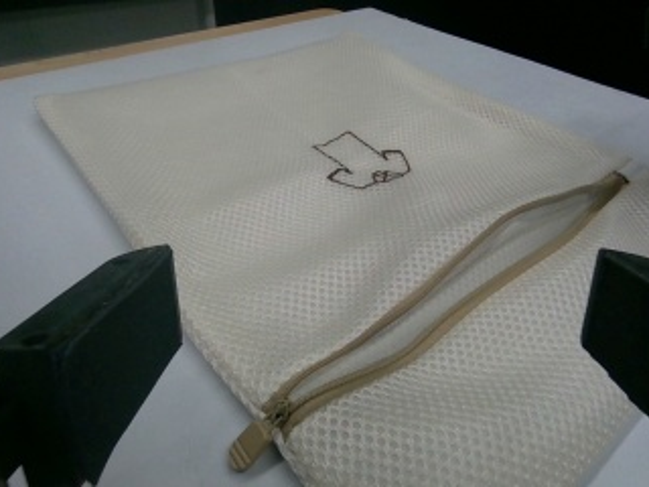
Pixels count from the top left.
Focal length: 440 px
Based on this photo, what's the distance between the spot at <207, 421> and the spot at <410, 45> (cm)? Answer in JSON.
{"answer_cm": 44.7}
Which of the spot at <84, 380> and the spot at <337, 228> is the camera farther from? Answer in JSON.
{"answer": "spot at <337, 228>"}
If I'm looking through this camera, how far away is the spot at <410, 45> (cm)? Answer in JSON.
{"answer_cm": 48.1}
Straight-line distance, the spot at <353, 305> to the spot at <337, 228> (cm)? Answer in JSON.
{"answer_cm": 5.6}
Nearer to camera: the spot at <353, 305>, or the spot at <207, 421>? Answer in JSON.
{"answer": "spot at <207, 421>"}
